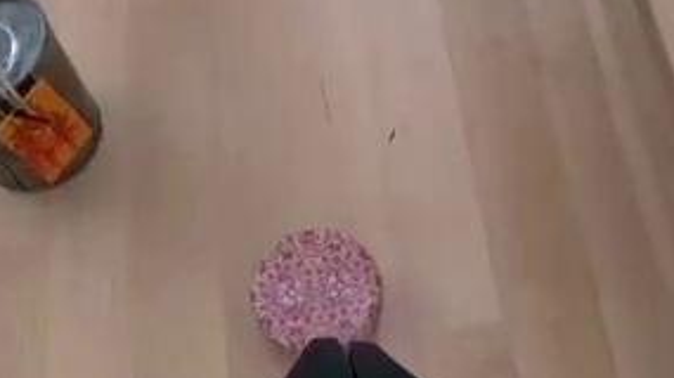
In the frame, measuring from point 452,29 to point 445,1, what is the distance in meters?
0.02

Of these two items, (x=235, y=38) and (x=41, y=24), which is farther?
(x=235, y=38)

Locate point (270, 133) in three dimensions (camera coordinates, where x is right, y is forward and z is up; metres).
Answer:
(-0.039, 0.440, 0.031)

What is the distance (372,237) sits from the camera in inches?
16.07

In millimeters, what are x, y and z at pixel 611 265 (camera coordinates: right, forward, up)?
(138, 398, -40)

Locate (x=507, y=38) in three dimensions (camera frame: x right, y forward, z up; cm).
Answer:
(9.8, 46.4, 8.7)

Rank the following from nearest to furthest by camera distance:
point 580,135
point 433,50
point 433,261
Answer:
point 433,261
point 580,135
point 433,50

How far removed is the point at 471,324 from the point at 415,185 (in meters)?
0.08

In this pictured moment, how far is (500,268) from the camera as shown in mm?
399

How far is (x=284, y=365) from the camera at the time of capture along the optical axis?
37.8 cm

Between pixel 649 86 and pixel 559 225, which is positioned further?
pixel 649 86

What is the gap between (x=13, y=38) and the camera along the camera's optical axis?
0.36 m

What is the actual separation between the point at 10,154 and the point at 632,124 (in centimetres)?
33.1

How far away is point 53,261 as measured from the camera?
407mm

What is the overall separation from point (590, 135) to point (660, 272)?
8.4 centimetres

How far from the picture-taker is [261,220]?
16.33 inches

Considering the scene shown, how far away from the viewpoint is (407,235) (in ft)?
1.34

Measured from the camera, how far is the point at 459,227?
0.41 meters

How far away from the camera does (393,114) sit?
44.3 centimetres

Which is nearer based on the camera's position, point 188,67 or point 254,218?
point 254,218

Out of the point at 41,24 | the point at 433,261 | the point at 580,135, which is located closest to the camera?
the point at 41,24

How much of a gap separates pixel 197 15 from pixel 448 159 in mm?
181

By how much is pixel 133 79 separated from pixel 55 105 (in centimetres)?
9.0
